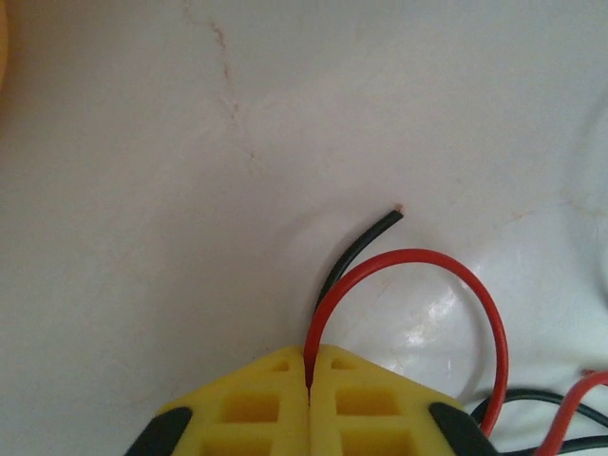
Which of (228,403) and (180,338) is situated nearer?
(228,403)

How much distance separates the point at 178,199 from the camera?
0.310 feet

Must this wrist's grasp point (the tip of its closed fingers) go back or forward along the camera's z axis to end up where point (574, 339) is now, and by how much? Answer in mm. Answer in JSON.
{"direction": "forward", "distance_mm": 24}

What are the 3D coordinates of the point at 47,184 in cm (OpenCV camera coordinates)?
(-6.2, -1.0, 9.0)

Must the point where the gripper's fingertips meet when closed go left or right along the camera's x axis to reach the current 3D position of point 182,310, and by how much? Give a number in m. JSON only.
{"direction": "left", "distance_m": 0.034}

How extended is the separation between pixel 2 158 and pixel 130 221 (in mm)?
32

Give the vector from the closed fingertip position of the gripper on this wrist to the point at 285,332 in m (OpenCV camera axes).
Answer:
(-0.007, -0.006, 0.009)

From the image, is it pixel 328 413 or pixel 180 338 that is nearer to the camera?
pixel 328 413

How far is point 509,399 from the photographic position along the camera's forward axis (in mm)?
114

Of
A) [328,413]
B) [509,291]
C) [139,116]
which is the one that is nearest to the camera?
[328,413]

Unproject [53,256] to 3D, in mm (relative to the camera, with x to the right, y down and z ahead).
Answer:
(-62, 7, 92)

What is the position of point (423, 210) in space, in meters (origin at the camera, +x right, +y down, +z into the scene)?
(0.033, -0.005, 0.105)

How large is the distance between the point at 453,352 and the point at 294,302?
51 millimetres

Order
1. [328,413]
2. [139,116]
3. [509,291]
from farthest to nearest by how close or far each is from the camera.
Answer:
1. [509,291]
2. [139,116]
3. [328,413]

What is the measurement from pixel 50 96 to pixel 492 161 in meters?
0.116

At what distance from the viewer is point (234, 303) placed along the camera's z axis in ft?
0.327

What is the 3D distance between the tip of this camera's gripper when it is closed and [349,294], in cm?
2.2

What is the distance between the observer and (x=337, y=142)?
0.099 meters

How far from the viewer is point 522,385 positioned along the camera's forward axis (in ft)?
0.382

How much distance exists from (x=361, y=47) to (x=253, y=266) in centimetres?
6.4

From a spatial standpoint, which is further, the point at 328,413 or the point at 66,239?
the point at 66,239

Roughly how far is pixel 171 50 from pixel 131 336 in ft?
0.239

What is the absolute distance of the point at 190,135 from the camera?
9.3cm

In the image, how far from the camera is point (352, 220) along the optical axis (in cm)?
10.2

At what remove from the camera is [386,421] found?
0.060m

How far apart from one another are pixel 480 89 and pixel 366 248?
0.179 feet

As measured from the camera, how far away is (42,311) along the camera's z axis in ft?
0.304
